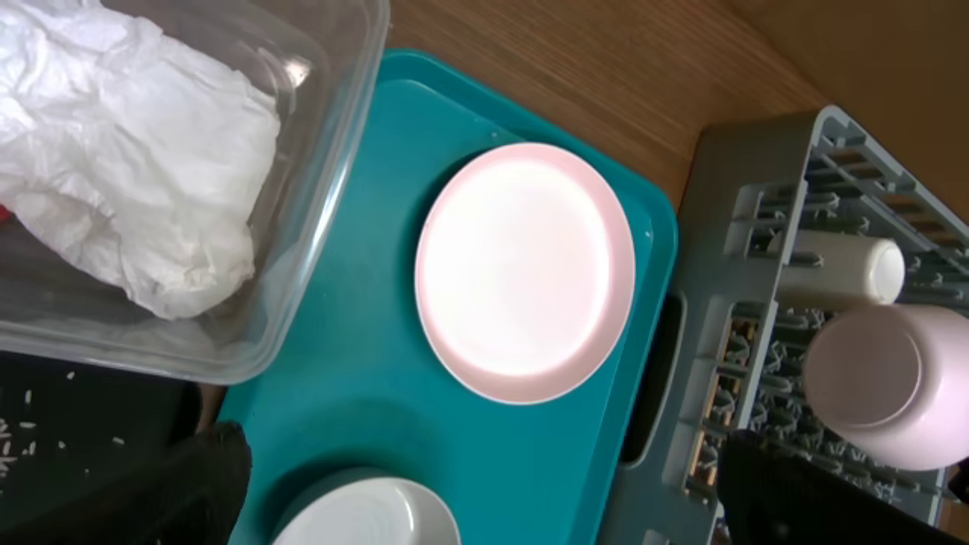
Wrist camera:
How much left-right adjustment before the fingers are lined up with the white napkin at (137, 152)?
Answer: Probably 16.5 centimeters left.
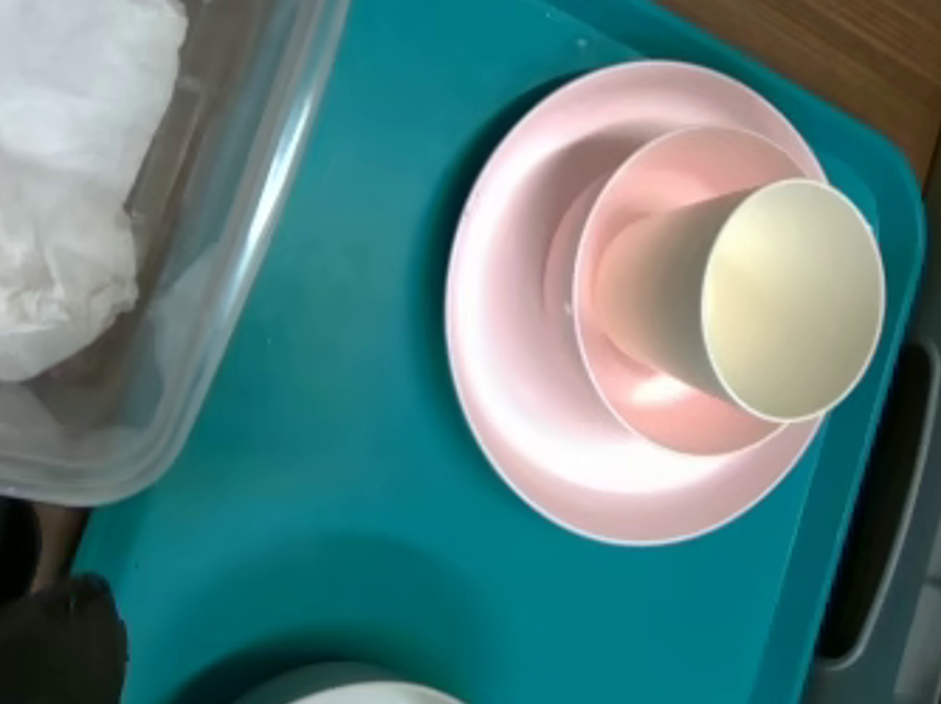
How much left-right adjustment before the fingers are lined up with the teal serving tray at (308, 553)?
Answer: Probably 8.8 centimeters left.
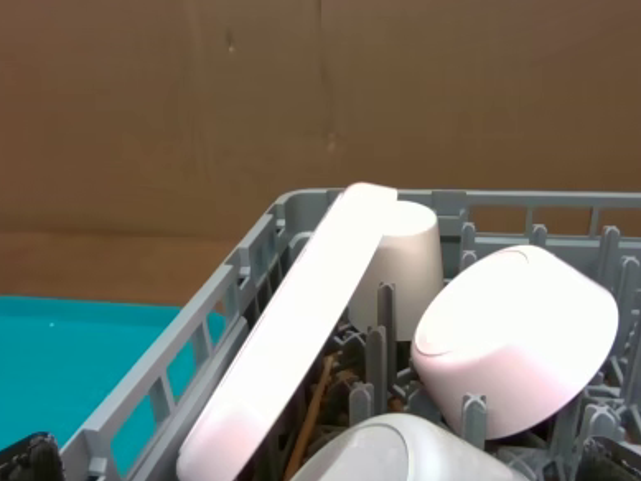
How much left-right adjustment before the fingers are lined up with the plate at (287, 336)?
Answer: Probably 1.2 centimeters left.
